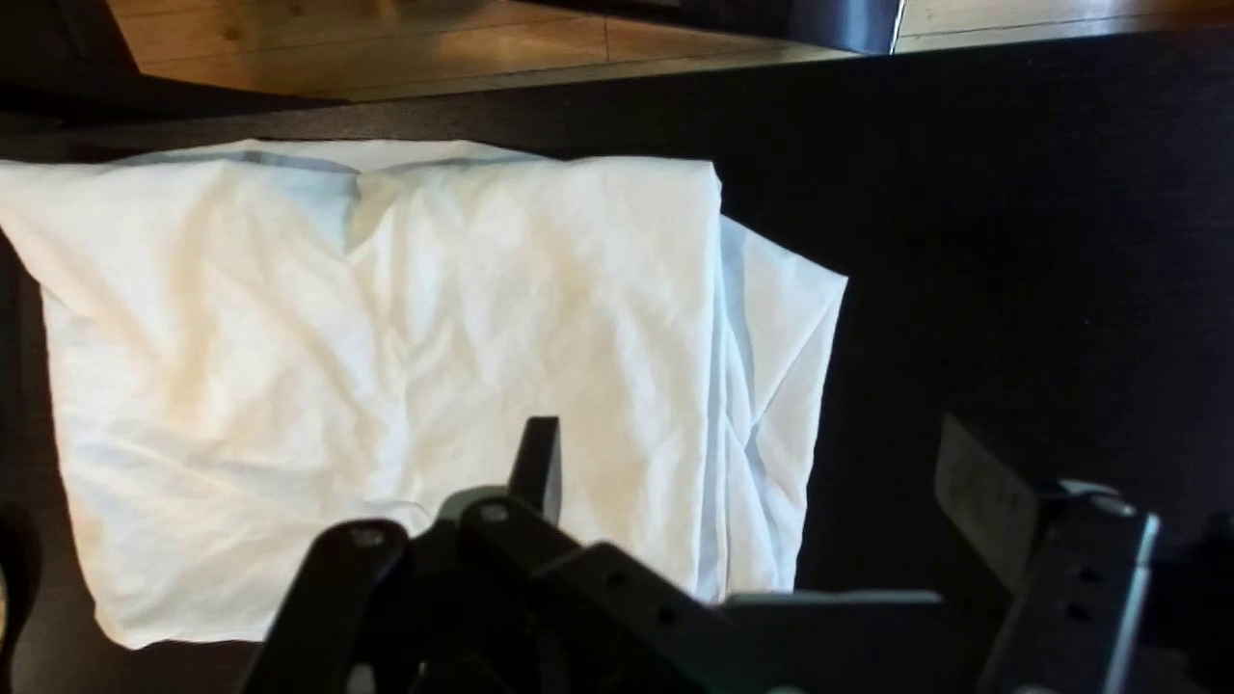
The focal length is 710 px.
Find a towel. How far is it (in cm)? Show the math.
Pixel: (387, 385)
Endpoints: (53, 407), (831, 343)
Apparent size = sqrt((831 - 53)^2 + (407 - 343)^2) = 781 px
Physical size ≈ 39.5 cm
Depth = focal length * physical size / apparent size = 710 * 39.5 / 781 = 35.9 cm
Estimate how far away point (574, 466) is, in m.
0.351
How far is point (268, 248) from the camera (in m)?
0.333
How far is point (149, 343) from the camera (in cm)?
35.7
